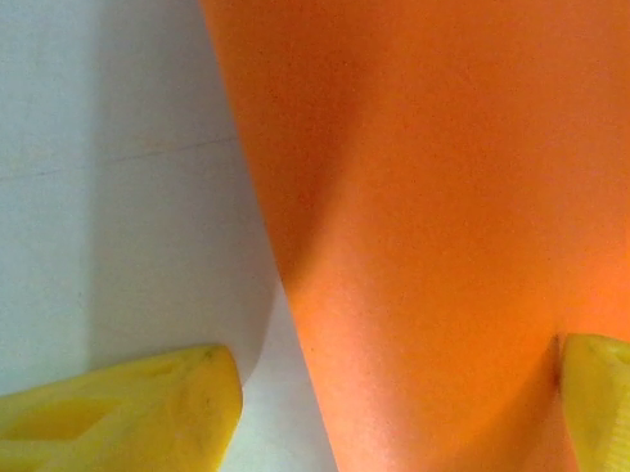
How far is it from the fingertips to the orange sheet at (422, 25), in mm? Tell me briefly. Something like 61 millimeters.
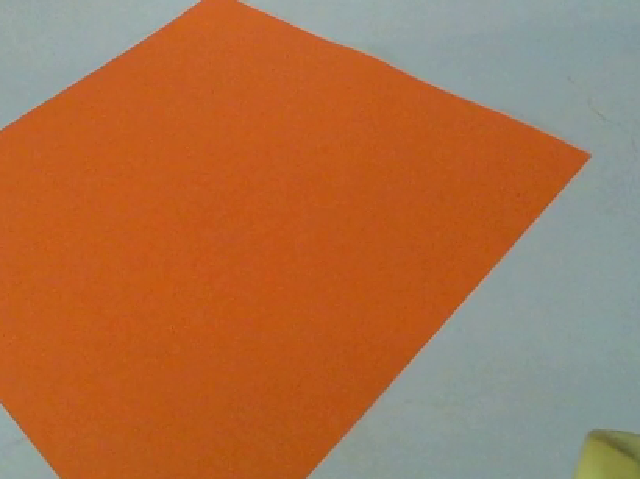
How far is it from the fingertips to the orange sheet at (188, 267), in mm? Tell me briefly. Something like 115 millimeters.
